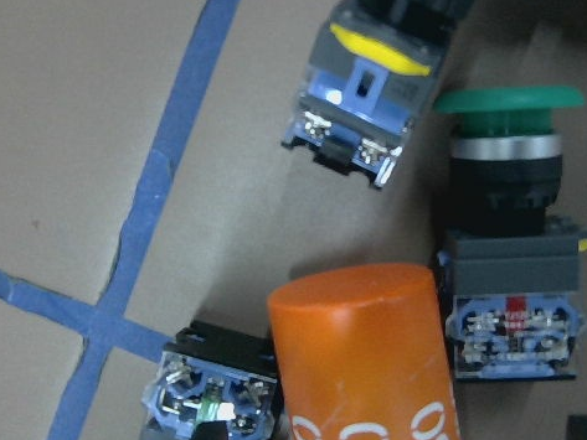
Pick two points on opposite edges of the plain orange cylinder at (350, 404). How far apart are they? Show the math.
Real span ≈ 4.1 cm
Edges: (290, 415), (450, 388)
Span in the image = √((450 − 290)² + (415 − 388)²) = 162 px
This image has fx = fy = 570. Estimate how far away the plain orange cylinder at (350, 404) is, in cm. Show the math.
Distance from the camera = focal length × real span / span in the image = 570 × 4.1 / 162 = 14.4 cm
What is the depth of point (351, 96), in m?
0.134
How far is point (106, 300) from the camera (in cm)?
18.5
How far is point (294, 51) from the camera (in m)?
0.173
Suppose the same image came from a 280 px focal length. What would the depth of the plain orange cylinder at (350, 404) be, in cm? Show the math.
Distance from the camera = focal length × real span / span in the image = 280 × 4.1 / 162 = 7.1 cm
